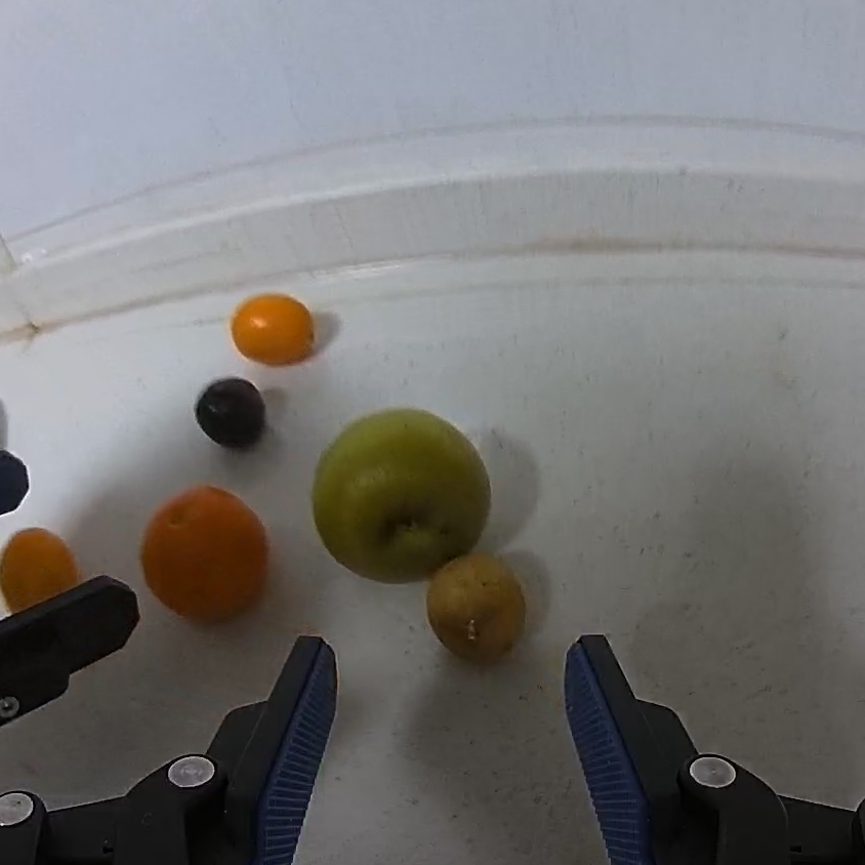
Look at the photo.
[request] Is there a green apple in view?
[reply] yes
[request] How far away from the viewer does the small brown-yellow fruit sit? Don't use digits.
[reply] fifteen centimetres
